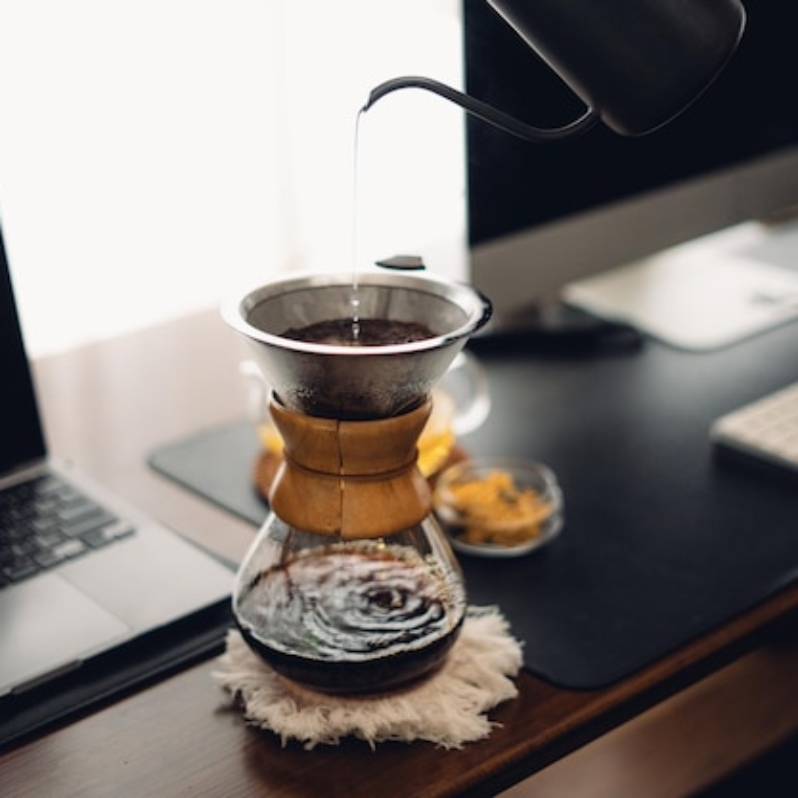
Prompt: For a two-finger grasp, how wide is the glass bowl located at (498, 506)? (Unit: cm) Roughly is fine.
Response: 7 centimeters.

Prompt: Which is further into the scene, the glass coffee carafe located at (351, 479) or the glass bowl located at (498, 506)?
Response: The glass bowl.

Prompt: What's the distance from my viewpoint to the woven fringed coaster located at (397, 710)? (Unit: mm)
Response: 1015 millimeters.

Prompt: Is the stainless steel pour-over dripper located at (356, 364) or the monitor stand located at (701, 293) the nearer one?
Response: The stainless steel pour-over dripper.

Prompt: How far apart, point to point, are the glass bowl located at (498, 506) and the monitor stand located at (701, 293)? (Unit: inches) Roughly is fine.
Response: 16 inches.

